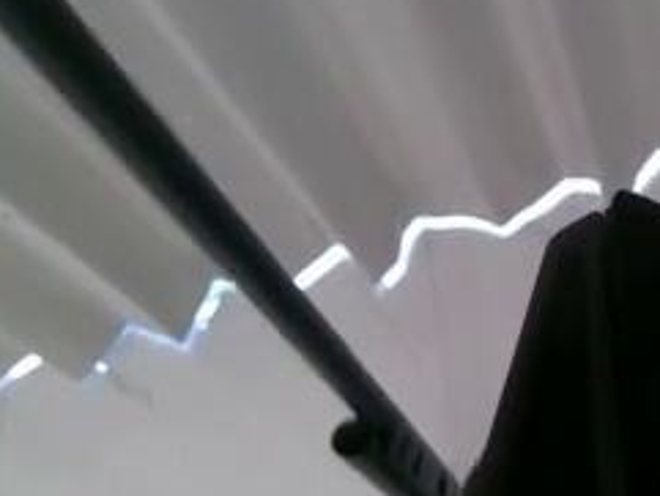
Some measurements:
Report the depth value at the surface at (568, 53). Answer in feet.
About 3.7 feet
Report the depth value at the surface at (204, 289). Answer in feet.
About 5.0 feet
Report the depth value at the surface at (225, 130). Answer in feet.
About 4.0 feet
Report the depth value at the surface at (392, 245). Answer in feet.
About 4.8 feet
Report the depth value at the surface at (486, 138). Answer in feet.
About 4.2 feet
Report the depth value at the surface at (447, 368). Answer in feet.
About 4.4 feet
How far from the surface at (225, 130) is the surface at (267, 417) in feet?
About 1.5 feet
